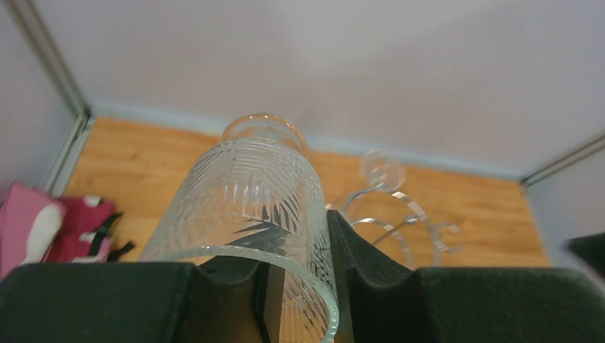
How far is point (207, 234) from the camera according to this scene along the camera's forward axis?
89 mm

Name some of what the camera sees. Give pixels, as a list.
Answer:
- etched wine glass [245, 201]

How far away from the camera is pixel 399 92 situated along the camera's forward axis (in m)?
0.635

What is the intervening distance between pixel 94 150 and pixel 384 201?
2.025 ft

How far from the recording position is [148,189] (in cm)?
59.0

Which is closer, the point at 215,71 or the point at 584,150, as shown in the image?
the point at 215,71

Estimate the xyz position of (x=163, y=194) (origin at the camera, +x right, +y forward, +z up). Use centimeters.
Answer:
(-27.8, 59.1, -3.9)

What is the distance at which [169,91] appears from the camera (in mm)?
642

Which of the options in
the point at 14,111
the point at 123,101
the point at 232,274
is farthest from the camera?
the point at 123,101

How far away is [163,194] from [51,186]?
0.200 metres

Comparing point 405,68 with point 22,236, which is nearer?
point 22,236

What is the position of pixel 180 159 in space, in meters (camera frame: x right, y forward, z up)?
(-0.262, 0.634, 0.031)

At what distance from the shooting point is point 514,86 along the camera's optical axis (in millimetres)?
616

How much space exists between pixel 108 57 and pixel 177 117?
16.8cm

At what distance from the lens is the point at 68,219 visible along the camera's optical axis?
511mm

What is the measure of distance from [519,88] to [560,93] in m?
0.091

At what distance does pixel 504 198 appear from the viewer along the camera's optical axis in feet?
2.677

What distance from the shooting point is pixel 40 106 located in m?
0.536
